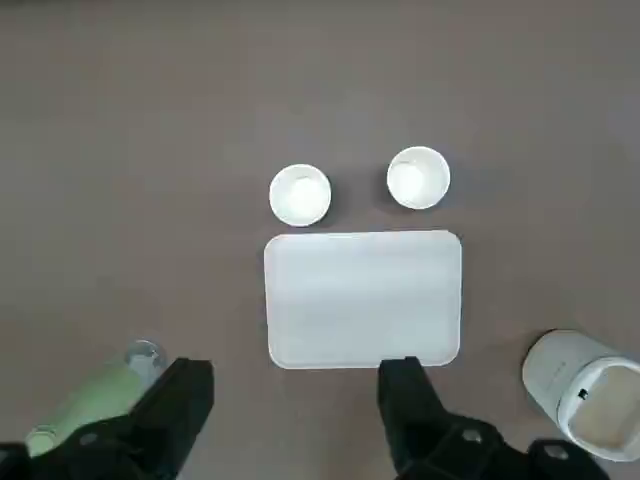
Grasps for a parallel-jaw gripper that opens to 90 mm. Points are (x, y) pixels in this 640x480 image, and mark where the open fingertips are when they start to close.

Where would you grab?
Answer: [[408, 144], [419, 212]]

